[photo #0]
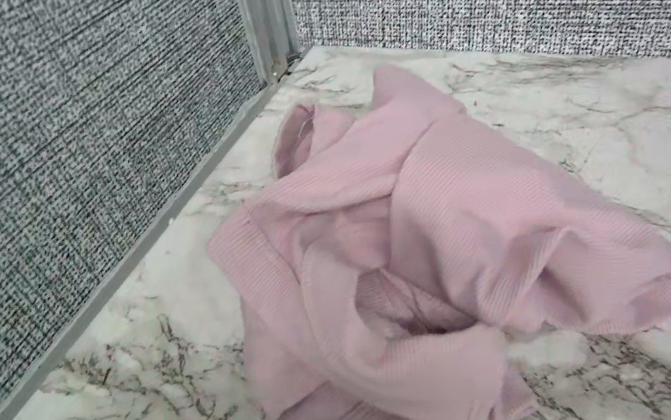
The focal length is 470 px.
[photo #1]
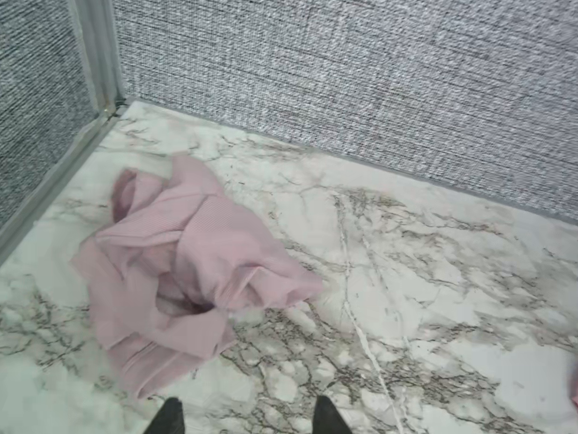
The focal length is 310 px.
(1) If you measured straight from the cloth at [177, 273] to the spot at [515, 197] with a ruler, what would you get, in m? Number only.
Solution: 0.565
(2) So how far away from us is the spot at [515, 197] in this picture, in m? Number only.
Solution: 0.580
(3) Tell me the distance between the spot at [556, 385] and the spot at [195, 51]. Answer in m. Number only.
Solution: 0.580
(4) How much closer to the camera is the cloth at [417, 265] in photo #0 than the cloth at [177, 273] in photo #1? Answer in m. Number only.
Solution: 0.060
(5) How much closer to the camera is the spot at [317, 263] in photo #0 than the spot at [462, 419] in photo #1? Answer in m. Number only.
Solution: 0.103
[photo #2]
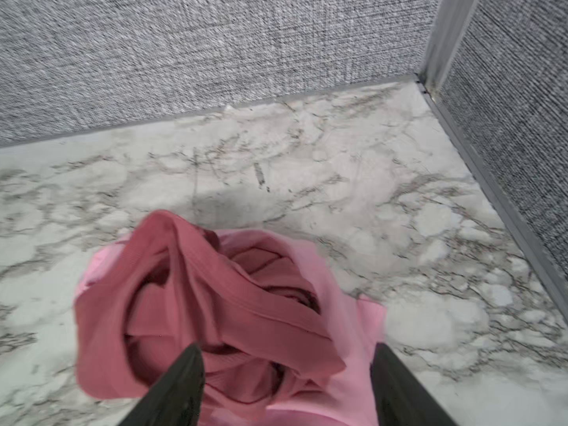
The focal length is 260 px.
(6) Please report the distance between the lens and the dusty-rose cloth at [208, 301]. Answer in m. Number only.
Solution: 0.189
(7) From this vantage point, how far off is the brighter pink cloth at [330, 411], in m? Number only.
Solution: 0.198
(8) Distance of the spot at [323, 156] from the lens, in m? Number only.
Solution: 0.393
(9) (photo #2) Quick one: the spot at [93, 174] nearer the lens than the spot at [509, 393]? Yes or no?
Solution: no
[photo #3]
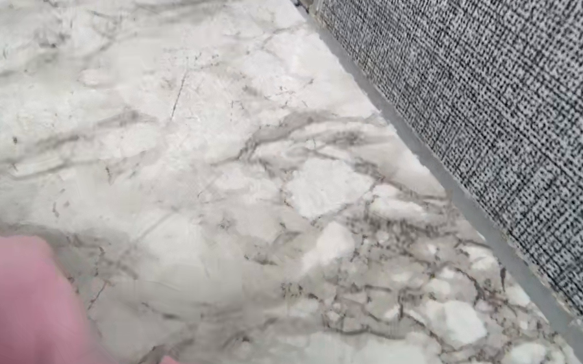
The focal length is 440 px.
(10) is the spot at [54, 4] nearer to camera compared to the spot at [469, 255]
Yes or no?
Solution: no
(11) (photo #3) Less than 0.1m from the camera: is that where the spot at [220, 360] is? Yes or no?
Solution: no
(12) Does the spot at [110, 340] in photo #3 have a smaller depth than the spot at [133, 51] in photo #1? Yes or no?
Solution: yes
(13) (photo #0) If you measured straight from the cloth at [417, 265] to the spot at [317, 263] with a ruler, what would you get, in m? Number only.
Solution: 0.048
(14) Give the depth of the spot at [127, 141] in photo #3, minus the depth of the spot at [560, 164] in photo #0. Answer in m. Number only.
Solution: -0.046
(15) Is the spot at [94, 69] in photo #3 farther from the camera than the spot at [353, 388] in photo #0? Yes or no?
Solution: yes
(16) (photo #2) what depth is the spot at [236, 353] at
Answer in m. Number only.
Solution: 0.173
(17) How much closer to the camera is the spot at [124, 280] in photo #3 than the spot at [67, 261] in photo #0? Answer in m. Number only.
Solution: 0.141
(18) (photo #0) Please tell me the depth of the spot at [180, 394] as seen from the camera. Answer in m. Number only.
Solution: 0.239
